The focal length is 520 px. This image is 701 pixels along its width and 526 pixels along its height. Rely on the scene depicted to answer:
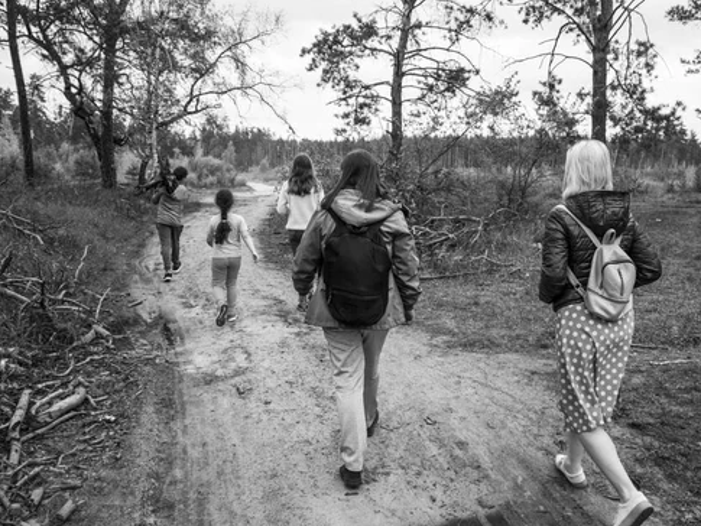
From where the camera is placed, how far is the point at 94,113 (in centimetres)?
2045

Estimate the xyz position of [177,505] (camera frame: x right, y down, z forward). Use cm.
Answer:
(-106, 147, 321)

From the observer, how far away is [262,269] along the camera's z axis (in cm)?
1051

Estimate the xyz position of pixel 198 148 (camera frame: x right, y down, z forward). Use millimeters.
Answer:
(-10178, -7715, 35058)

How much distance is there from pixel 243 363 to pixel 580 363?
3.61m

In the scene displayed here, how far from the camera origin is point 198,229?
50.3 ft

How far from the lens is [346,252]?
10.0 feet

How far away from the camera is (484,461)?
3688 mm

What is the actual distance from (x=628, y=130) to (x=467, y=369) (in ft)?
35.5

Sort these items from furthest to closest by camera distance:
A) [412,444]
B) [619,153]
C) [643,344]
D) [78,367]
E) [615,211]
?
[619,153] → [643,344] → [78,367] → [412,444] → [615,211]

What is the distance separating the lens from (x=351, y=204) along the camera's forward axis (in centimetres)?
314

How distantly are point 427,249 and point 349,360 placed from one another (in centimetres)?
808

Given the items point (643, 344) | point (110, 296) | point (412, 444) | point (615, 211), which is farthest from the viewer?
point (110, 296)

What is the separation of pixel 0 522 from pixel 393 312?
2417mm

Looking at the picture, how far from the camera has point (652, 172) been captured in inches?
1507

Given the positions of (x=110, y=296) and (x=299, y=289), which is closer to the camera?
(x=299, y=289)

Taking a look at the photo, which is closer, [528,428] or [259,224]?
[528,428]

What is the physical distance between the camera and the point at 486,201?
13.8 metres

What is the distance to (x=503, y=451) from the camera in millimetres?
3824

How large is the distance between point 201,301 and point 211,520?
211 inches

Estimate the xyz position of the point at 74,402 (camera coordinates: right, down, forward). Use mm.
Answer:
(-2218, 1120, 4240)

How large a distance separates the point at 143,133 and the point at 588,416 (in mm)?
21973
